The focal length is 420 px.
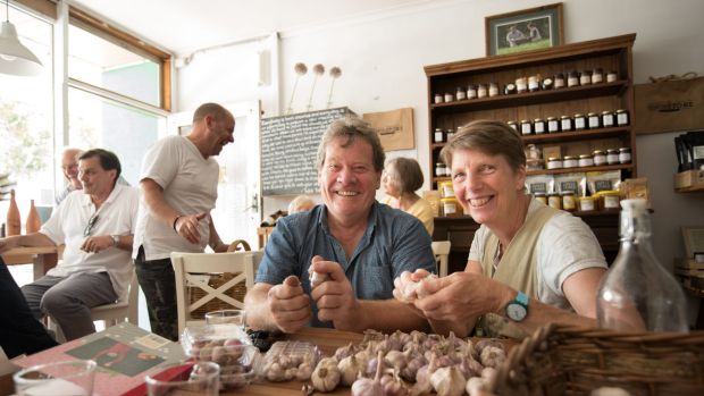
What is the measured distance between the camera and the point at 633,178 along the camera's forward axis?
10.8ft

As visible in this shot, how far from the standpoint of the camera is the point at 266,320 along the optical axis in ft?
3.47

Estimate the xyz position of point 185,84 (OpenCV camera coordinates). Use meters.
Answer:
(-2.16, -1.47, 5.51)

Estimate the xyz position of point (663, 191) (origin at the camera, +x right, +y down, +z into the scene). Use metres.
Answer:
(2.66, -0.06, 3.63)

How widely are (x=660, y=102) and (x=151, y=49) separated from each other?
542cm

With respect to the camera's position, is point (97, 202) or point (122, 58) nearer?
point (97, 202)

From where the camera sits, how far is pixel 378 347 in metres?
0.76

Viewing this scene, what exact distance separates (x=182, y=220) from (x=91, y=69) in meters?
3.56

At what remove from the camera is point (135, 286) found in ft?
8.34

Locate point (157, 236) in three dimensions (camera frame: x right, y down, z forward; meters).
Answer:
(-1.04, 0.21, 2.28)

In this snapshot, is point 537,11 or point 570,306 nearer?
point 570,306

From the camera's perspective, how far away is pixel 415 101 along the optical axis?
441 centimetres

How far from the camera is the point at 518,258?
1166 mm

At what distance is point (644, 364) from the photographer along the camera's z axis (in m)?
0.48

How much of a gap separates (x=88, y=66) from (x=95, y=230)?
271 centimetres

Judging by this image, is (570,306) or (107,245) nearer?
(570,306)

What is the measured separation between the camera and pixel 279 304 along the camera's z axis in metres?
0.97

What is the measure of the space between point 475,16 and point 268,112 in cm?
247

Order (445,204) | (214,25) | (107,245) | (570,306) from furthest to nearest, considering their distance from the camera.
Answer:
(214,25) > (445,204) > (107,245) > (570,306)

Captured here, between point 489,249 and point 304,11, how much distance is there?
3.94 meters

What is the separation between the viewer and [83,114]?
4.44 m

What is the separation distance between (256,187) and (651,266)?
4.63 m

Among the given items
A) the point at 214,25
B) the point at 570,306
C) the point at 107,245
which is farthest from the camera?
the point at 214,25
